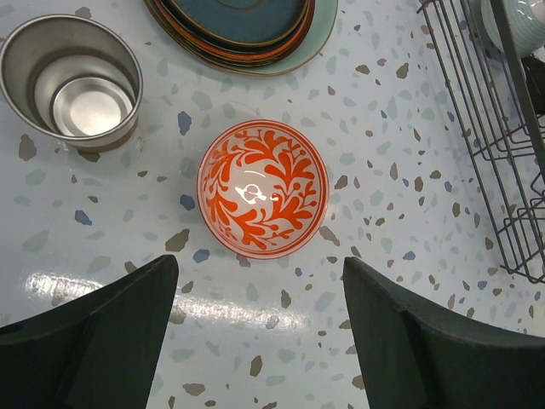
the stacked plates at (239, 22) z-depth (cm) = 27.8
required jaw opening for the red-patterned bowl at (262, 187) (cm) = 11.3
